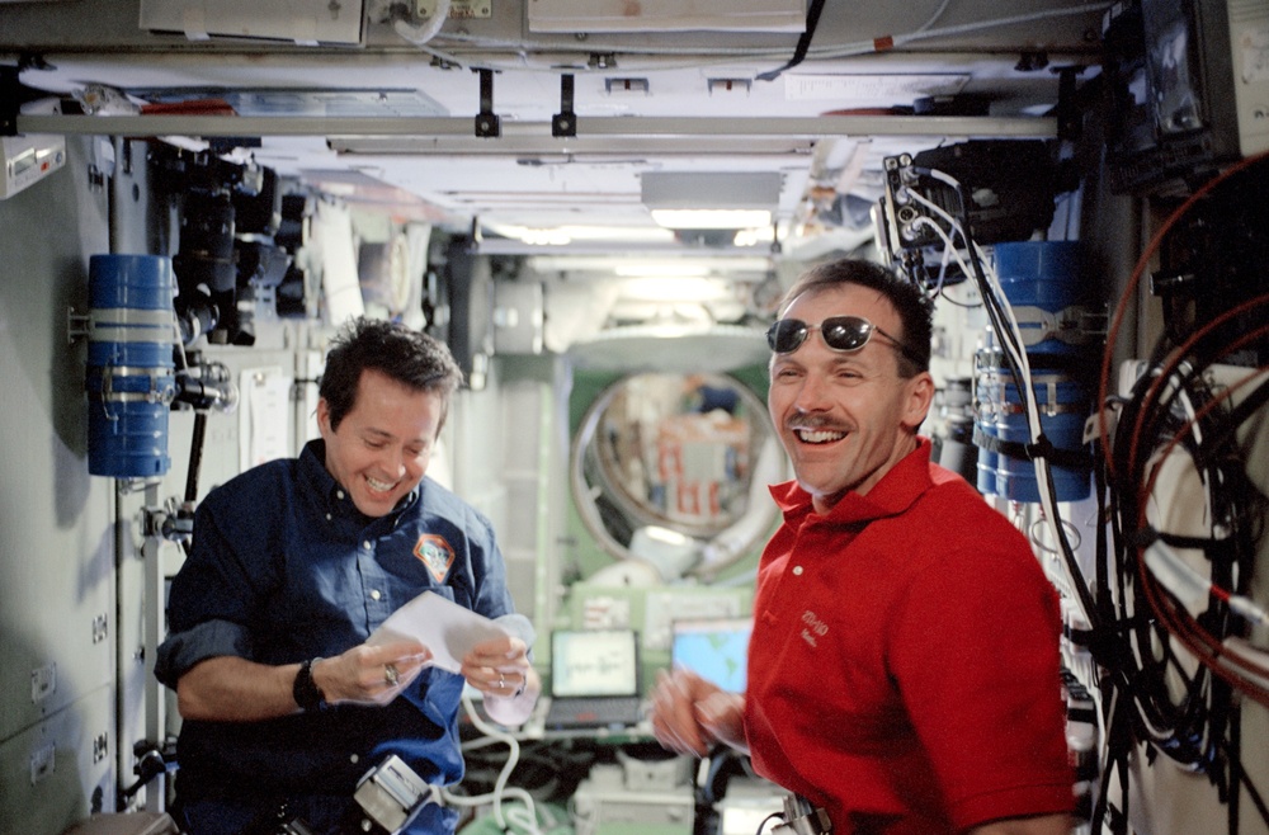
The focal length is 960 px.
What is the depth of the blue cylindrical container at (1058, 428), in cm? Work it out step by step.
Opposite edges: (1038, 369), (1038, 501)
Physical size ~ 31.1 cm
Size in the image = 501 - 369 = 132 px
Distance from the camera = focal length * physical size / size in the image = 960 * 31.1 / 132 = 226.2 cm
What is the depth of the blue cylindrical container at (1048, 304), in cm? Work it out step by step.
Opposite edges: (1048, 240), (1048, 354)
Physical size ~ 27.1 cm
Size in the image = 354 - 240 = 114 px
Distance from the camera = focal length * physical size / size in the image = 960 * 27.1 / 114 = 228.2 cm
